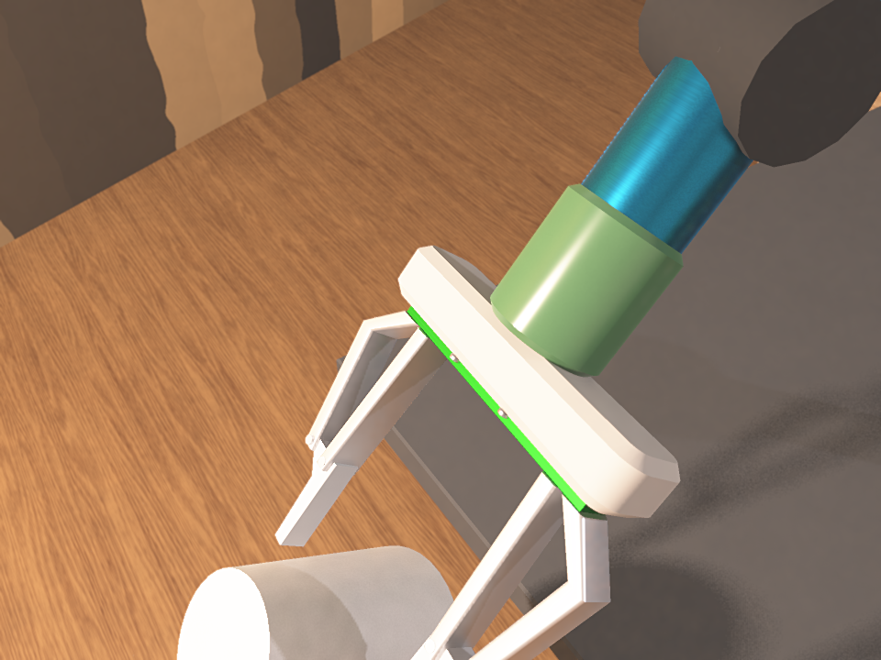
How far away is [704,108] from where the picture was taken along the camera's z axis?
250 mm

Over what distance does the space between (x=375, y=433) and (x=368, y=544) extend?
4.009ft

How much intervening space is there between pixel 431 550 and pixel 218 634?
1.230 meters

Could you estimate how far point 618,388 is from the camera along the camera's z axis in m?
0.605

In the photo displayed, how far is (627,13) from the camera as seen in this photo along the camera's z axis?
3266mm

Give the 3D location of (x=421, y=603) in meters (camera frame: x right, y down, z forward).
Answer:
(-0.008, 0.118, 0.337)

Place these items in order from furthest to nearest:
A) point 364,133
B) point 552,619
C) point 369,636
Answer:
1. point 364,133
2. point 369,636
3. point 552,619

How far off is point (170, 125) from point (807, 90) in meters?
2.459

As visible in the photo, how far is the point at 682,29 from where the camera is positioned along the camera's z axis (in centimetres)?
25.6

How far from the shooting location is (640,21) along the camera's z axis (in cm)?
27.5

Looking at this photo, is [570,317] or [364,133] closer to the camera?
[570,317]

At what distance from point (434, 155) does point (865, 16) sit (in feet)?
7.569

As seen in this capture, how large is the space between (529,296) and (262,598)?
15.2 centimetres

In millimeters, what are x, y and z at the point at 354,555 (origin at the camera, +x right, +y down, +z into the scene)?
(-38, 101, 349)

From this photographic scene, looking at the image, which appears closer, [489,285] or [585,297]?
[585,297]

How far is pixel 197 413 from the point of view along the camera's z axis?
173.3cm

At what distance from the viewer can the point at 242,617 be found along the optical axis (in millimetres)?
300

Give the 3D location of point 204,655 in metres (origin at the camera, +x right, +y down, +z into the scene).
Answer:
(-0.094, 0.129, 0.311)

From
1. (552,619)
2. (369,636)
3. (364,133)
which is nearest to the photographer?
(552,619)

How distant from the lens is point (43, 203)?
7.204ft

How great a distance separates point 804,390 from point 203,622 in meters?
0.479

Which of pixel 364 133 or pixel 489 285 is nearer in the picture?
pixel 489 285

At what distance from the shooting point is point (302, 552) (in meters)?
1.494
